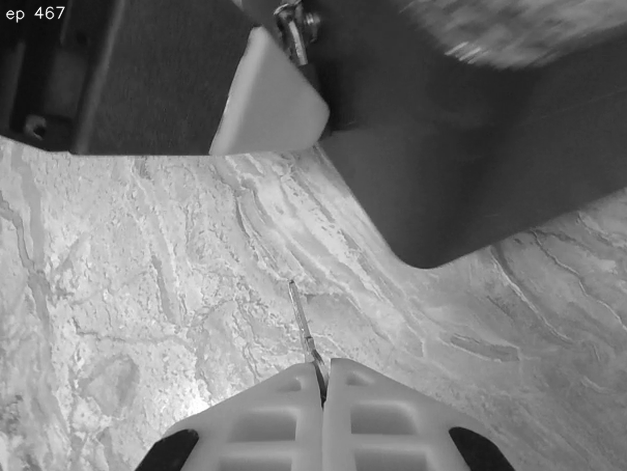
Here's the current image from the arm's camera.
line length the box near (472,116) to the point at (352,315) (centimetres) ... 11.6
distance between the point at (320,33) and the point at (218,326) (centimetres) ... 14.2
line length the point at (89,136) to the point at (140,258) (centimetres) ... 15.3
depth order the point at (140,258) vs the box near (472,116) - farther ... point at (140,258)
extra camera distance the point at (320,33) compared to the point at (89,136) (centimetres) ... 2.3
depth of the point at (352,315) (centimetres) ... 18.0
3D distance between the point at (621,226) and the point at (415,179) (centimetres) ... 10.4
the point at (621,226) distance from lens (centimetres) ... 15.5
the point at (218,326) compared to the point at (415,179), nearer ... point at (415,179)
